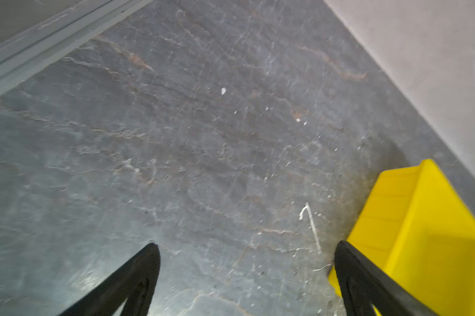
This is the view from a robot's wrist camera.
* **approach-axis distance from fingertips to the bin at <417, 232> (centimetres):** 17.9
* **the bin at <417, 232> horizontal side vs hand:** right
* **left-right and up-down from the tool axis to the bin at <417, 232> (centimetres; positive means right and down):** (32.6, 19.3)
